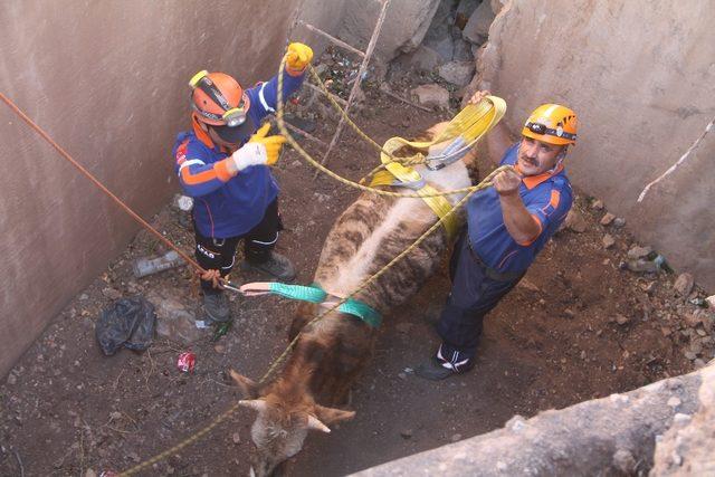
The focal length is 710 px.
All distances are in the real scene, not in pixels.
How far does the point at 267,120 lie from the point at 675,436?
17.5ft

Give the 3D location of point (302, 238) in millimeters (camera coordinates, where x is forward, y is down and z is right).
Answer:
(6312, 0, -491)

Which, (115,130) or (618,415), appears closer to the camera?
(618,415)

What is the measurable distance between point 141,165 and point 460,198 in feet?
8.14

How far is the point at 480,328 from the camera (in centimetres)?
541

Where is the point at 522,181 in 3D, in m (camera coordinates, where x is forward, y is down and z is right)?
(4.54, -0.36, 1.05)

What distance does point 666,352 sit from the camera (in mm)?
5805

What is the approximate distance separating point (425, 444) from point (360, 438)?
48cm

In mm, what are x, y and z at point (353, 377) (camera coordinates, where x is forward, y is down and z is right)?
(4980, 970, -27)

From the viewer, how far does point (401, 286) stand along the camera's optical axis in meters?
5.33

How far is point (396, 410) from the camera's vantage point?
5.39 metres

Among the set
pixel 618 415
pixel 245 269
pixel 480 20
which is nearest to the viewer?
pixel 618 415

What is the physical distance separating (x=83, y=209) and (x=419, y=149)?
2566 millimetres

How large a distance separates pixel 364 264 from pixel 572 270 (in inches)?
89.1

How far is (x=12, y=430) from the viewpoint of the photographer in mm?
4812

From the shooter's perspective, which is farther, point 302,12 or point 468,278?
point 302,12

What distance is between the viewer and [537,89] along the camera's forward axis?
6.71m

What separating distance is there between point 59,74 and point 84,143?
0.59m

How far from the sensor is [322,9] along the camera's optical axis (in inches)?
289

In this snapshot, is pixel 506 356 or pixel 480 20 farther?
pixel 480 20

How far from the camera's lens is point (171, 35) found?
16.6 ft

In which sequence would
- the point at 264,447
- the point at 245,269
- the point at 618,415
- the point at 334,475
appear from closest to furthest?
the point at 618,415 < the point at 264,447 < the point at 334,475 < the point at 245,269

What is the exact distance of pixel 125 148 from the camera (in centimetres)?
519
